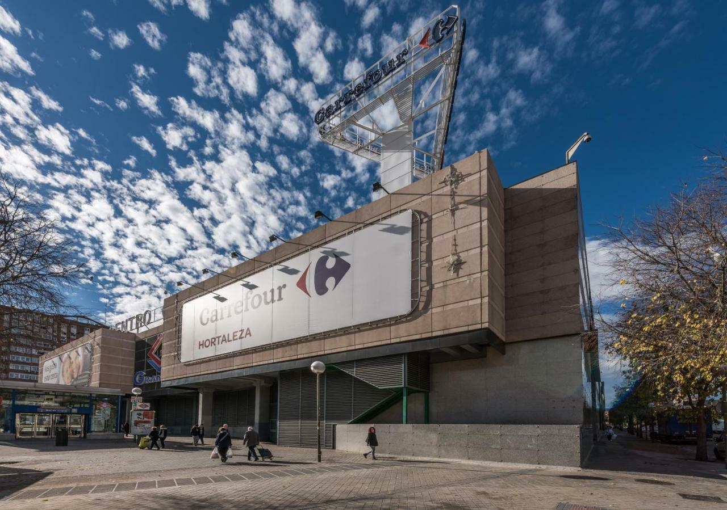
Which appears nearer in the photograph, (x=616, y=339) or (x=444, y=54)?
(x=616, y=339)

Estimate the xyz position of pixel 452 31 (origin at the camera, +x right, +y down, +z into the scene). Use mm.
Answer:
(5305, -13355, 30031)

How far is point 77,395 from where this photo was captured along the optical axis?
4481 cm

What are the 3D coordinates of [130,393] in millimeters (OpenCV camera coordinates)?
(-27038, 16110, 58500)

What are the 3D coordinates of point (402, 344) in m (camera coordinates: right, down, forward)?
(1.90, 4.37, 24.53)

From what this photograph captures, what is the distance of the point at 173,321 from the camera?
145 feet

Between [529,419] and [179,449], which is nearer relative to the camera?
[529,419]

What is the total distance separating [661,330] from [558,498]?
4578 mm

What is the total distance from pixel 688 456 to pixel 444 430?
19108 mm

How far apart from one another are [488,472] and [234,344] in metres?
23.4

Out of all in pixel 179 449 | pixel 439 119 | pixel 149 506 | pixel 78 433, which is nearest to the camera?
pixel 149 506

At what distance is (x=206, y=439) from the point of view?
38031 millimetres

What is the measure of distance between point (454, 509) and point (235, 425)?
33.1 m

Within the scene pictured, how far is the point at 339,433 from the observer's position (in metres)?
25.8

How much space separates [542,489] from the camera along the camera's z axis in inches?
502

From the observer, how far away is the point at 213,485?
13.3 meters

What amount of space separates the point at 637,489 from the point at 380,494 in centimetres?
687

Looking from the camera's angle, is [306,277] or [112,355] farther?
[112,355]

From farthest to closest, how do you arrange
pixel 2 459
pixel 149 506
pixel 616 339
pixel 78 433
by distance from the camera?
pixel 78 433 → pixel 2 459 → pixel 616 339 → pixel 149 506

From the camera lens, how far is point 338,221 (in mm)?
29109

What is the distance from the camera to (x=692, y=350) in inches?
436

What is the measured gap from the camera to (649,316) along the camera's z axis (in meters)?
12.5

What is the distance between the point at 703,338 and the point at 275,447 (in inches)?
943
